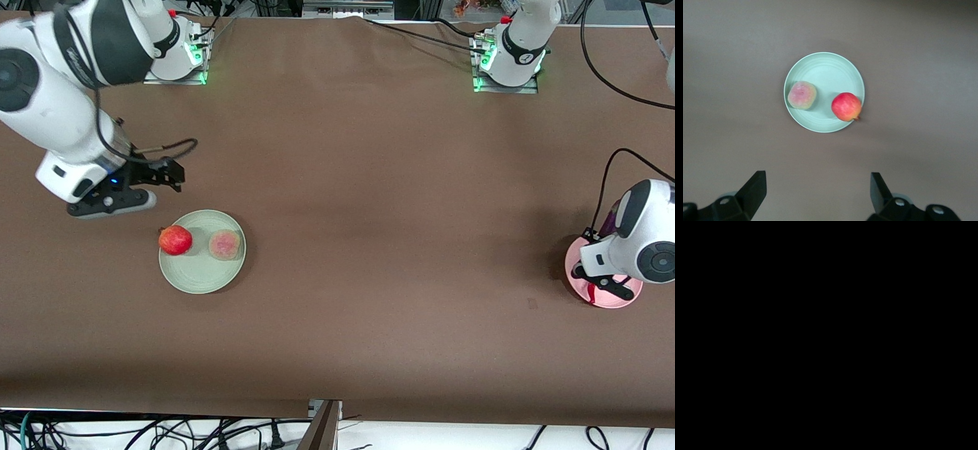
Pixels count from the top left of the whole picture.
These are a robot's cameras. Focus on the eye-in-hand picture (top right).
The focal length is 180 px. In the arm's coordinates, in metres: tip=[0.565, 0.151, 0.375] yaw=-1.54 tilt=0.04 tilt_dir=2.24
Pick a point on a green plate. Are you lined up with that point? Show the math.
Green plate: pixel (823, 74)
Going straight down, the gripper lands at: (830, 113)
Offset right in the picture ≈ -0.019 m
Offset up in the picture ≈ 0.116 m
Picture right, in the arm's axes = (cos(yaw), sin(yaw)) = (cos(-1.54), sin(-1.54)) = (0.031, -1.000)
Picture up, in the arm's axes = (-sin(yaw), cos(yaw)) = (1.000, 0.031)
Move = offset right * picture right + offset up * picture up = -0.019 * (0.031, -1.000) + 0.116 * (1.000, 0.031) = (0.115, 0.023) m
New position = tip + move = (0.565, 0.151) + (0.115, 0.023) = (0.680, 0.174) m
Length of the move = sqrt(0.115^2 + 0.023^2) = 0.117 m
Lined up (within 0.02 m)? 0.117 >= 0.02, so no
